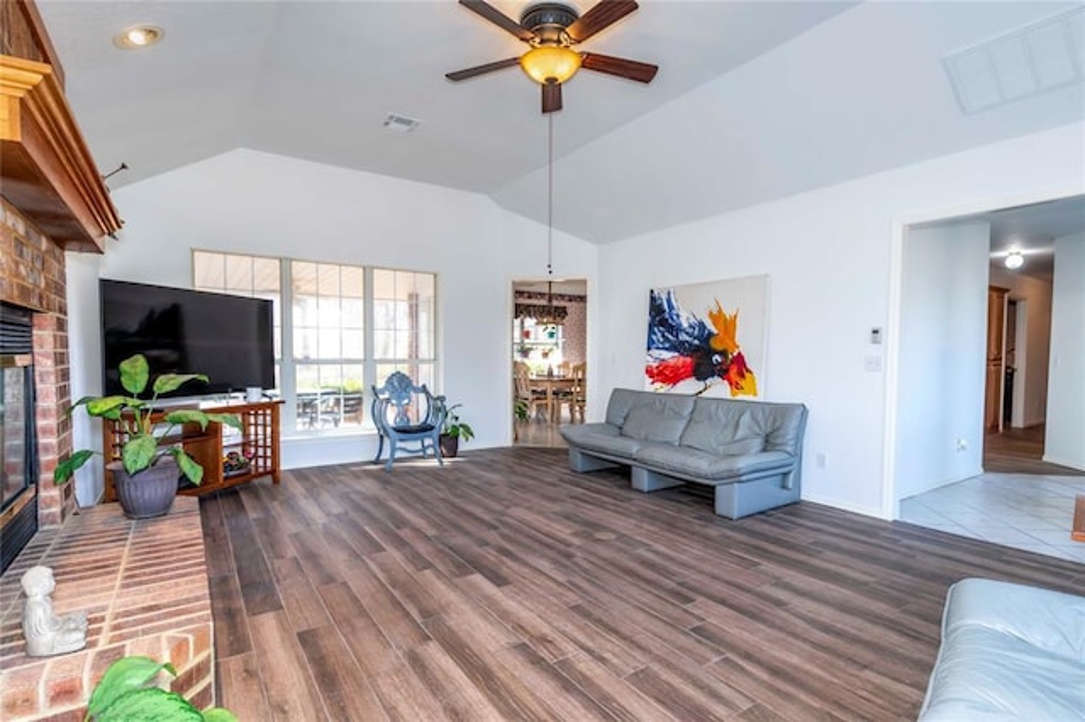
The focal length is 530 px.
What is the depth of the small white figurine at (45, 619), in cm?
154.2
